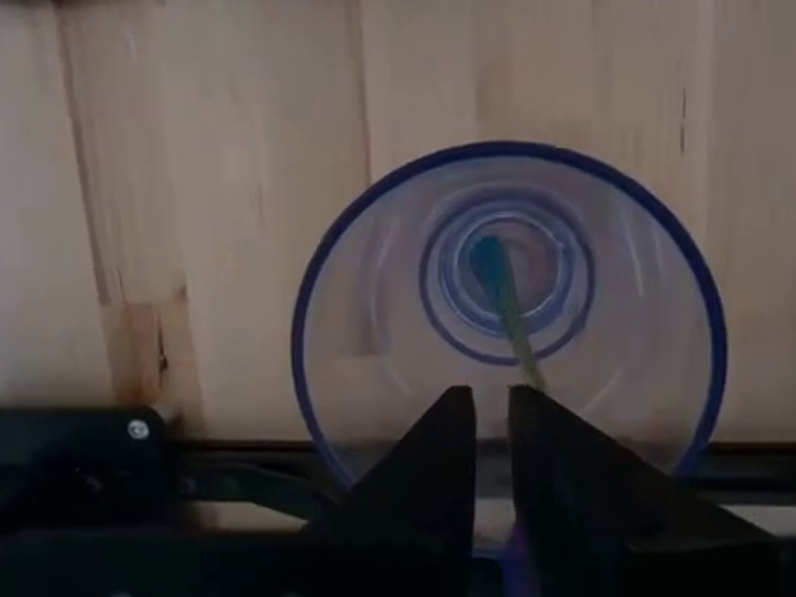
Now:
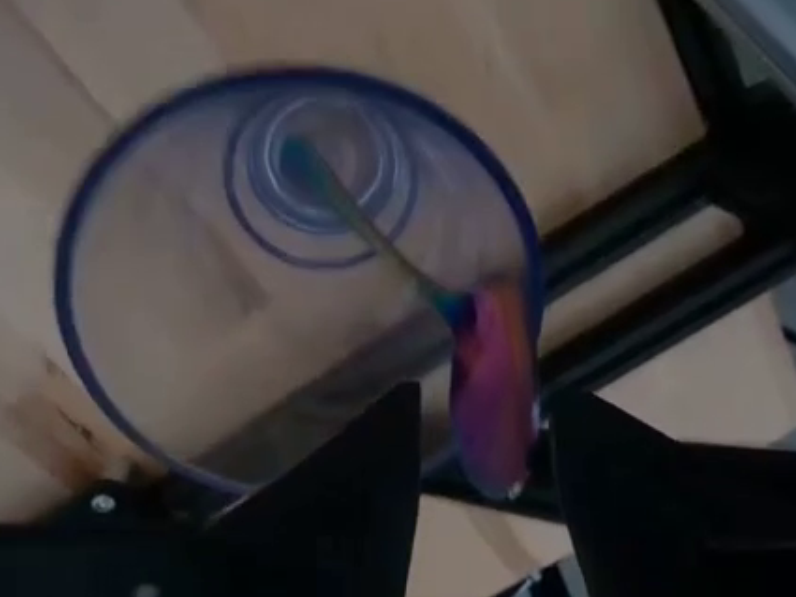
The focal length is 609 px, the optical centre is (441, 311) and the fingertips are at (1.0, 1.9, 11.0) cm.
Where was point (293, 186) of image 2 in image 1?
[472, 276]
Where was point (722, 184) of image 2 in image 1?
out of view
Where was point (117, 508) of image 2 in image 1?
[147, 440]
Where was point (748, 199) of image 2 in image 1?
out of view
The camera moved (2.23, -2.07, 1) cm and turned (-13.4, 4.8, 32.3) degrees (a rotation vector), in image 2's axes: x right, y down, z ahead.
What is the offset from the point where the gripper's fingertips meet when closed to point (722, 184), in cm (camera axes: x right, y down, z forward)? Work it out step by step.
Same point in image 1: out of view, so can't triangulate
Depth by eye ≈ 24.3 cm
Right of the camera = (x - centre x) · depth / focal length = (722 - 441) · 24.3 / 609 = 11.2 cm
Down from the camera = (y - centre y) · depth / focal length = (184 - 311) · 24.3 / 609 = -5.1 cm
From the fingertips = (right, down, depth) - fingertips = (11.2, -5.1, 24.3) - (1.0, 1.9, 11.0) = (10.2, -7.0, 13.3) cm
Would the fingertips close on that exact spot? no
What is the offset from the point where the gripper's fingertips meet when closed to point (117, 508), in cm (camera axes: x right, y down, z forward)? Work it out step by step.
Same point in image 1: (147, 440)
Lens distortion: small
Corrected for the turn = (147, 440) rotated by (13.4, -4.8, -32.3) degrees = (177, 453)
Parallax in x = 177 - 117 = 60 px
Pixels from centre = 177 - 441 = -264 px
Depth = (focal length · move right - pixels from centre · move ahead) / parallax = (609 · 2.23 - (-264) · 1) / 60 = (1358.07 - (-264)) / 60 = 1622.07 / 60 = 27.0 cm
Right of the camera ≈ -14.5 cm
Down from the camera ≈ 8.8 cm
From the fingertips = (right, down, depth) - fingertips = (-14.5, 8.8, 27.0) - (1.0, 1.9, 11.0) = (-15.5, 6.9, 16.0) cm
Would the fingertips close on that exact spot? no
